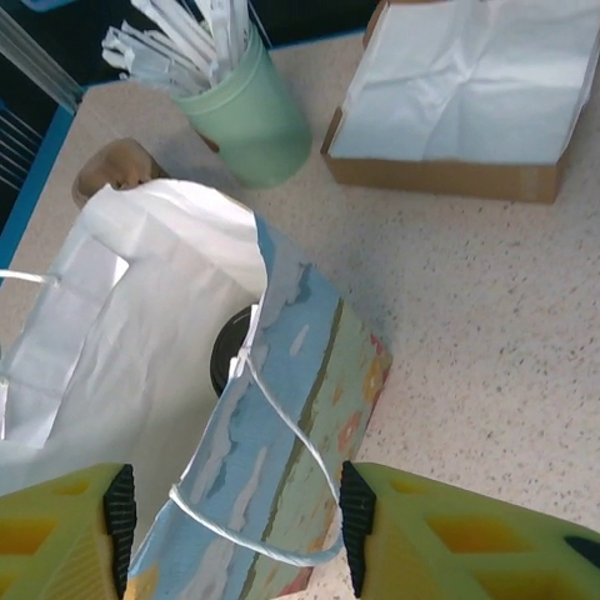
is the bag at (140, 338) more right than the gripper fingers
Write 1 for yes and 0 for no.
=> 0
The bag at (140, 338) — how far ahead of the fingertips along the approach axis in meters? A rough figure will do. Just the number.
=> 0.24
